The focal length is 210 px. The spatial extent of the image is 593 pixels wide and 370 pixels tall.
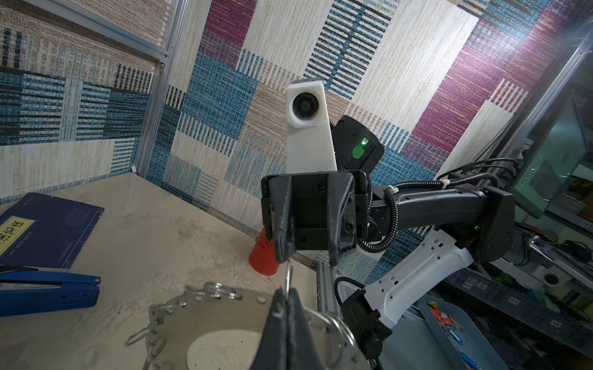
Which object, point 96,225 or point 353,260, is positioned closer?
point 96,225

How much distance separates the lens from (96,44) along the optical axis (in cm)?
48.4

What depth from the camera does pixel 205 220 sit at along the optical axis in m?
0.67

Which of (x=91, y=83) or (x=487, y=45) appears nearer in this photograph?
(x=91, y=83)

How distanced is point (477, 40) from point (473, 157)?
29.3cm

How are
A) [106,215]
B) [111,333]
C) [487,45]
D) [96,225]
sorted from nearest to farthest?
1. [111,333]
2. [96,225]
3. [106,215]
4. [487,45]

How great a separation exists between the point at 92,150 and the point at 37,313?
422 mm

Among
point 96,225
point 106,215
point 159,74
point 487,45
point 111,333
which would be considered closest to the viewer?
point 111,333

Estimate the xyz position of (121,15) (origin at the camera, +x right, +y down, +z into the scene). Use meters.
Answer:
(-0.393, -0.369, 0.502)

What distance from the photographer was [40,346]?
10.86 inches

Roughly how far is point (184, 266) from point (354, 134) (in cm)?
46.2

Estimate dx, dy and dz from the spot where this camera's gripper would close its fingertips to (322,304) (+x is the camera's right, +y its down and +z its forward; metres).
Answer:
(0.106, 0.273, 0.475)

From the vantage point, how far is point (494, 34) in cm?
53.8

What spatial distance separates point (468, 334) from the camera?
71.7 centimetres

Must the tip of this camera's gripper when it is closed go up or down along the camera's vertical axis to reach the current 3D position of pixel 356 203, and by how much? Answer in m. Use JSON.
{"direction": "up", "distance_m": 0.029}

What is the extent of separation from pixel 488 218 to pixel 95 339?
2.058 ft

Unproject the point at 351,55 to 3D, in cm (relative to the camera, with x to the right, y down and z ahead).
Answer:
(19.3, -33.0, 59.1)

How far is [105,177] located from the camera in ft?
2.17

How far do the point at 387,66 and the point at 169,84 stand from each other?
0.68 m

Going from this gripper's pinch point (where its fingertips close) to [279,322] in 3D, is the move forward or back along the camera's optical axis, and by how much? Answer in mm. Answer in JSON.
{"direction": "back", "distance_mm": 22}

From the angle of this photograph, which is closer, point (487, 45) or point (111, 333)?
point (111, 333)

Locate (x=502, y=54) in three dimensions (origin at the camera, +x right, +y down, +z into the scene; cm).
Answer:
(57.6, -30.5, 54.6)

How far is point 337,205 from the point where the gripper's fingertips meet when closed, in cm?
7.3

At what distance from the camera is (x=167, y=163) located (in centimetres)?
76.4

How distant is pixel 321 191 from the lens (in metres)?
0.19

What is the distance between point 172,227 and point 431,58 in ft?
2.74

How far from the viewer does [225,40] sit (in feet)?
2.08
